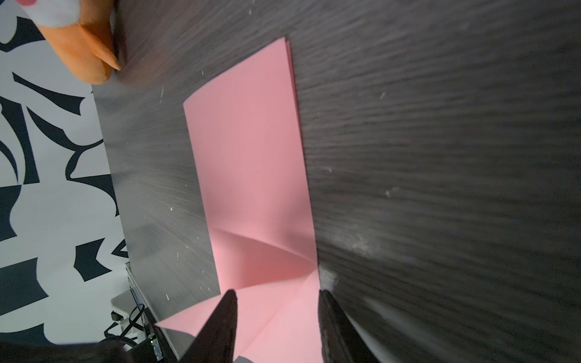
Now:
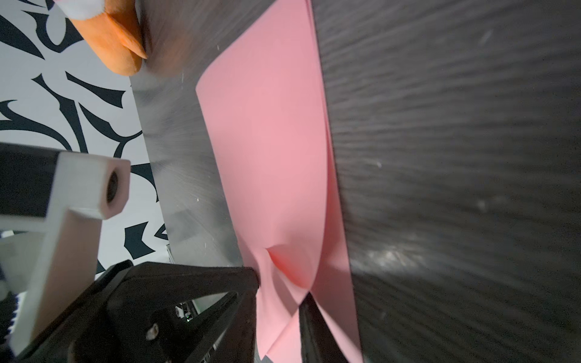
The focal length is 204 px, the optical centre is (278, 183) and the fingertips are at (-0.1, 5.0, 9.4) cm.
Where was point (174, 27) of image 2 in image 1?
[156, 47]
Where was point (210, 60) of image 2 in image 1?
[196, 84]
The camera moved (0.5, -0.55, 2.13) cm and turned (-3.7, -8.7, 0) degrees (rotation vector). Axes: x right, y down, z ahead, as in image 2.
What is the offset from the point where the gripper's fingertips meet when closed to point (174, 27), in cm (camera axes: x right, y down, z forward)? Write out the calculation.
Match in image 1: (156, 47)
Lens distortion: small
Without the rotation = (156, 47) rotated by (3.7, 8.7, 0) degrees = (191, 38)
Shift in x = 191 - 174 = 17 px
Pixels from centre = 191 - 278 = -87 px
Depth = (focal length × move right - pixels from centre × move ahead) / shift = (204 × 0.5 - (-87) × 2.13) / 17 = (102 - (-185.31)) / 17 = 287.31 / 17 = 16.9 cm
Right of the camera ≈ -8.6 cm
Down from the camera ≈ -12.1 cm
Offset = (right, down, depth) - fingertips = (-8.6, -12.1, 16.9) - (-0.1, 5.0, 9.4) = (-8.5, -17.1, 7.5) cm
Between the fingers? no
